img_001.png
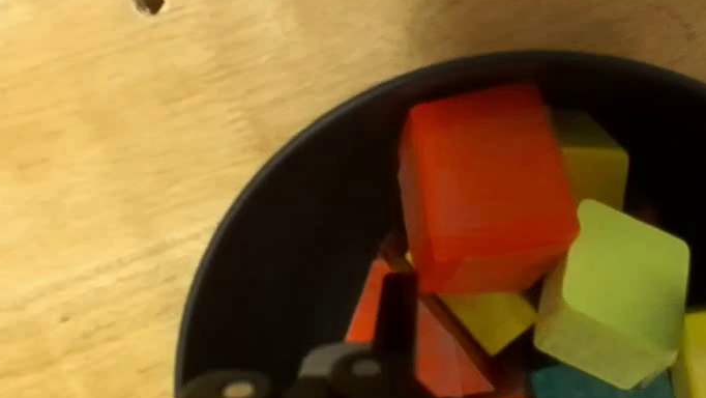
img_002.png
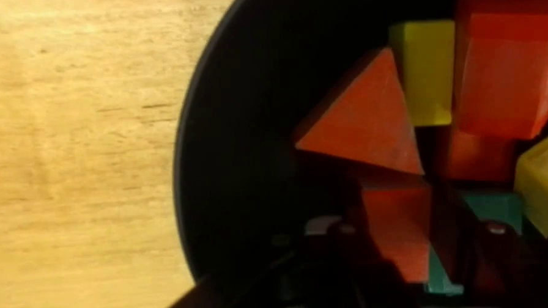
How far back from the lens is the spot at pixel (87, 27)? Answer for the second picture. Approximately 0.192 meters.
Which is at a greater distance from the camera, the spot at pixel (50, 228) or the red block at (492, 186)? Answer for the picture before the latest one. The spot at pixel (50, 228).
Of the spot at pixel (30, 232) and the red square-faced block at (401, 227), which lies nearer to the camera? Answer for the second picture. The red square-faced block at (401, 227).
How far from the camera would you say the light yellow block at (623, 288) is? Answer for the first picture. Approximately 0.166 meters.
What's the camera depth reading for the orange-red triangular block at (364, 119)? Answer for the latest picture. Approximately 0.151 meters.
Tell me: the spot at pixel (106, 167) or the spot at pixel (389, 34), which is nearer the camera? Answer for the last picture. The spot at pixel (389, 34).
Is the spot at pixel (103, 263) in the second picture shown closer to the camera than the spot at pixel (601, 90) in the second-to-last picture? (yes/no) No.
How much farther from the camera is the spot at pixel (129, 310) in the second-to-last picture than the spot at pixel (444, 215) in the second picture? 0.117 meters.
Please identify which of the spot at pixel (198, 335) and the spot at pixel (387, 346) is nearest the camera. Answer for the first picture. The spot at pixel (387, 346).
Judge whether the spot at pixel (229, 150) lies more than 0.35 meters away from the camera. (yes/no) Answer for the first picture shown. No.
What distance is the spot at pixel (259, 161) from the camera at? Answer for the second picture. Approximately 0.172 meters.
